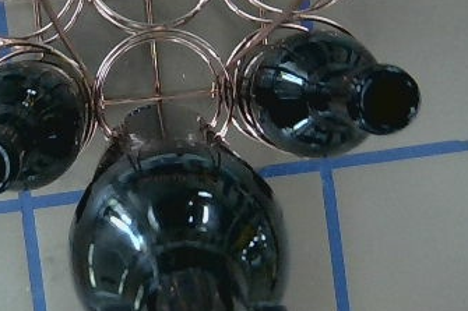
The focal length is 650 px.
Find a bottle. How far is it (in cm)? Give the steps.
Position in the image: (316, 92)
Edge pixels: (302, 32), (349, 150)
Span in pixels = √((349 - 302)² + (150 - 32)²) = 127 px
Physical span ≈ 6.8 cm
Distance from the camera = focal length × physical span / span in pixels = 650 × 6.8 / 127 = 34.8 cm
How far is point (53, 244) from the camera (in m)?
0.51
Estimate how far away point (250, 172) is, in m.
0.22
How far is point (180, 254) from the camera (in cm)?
17.7
